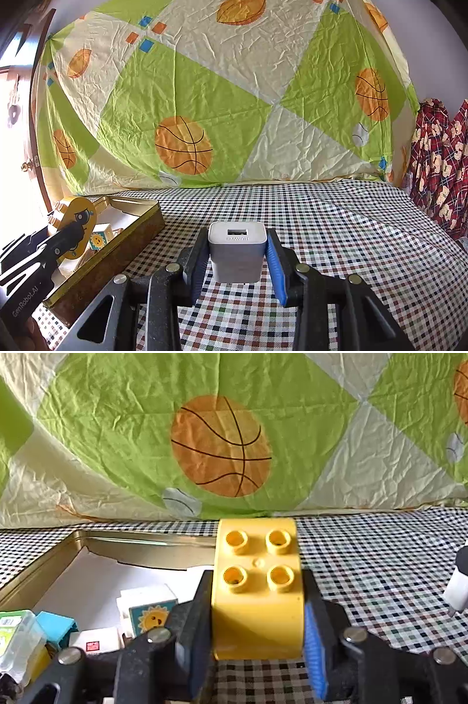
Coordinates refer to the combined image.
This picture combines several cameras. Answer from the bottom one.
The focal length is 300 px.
**Question:** The yellow brick seen at (258, 599) — how wide is it in reality in millimeters?
**Answer:** I'd put it at 31 mm.

**Question:** Looking at this photo, what's the depth of the yellow brick seen at (258, 599) in millimeters?
**Answer:** I'd say 96 mm.

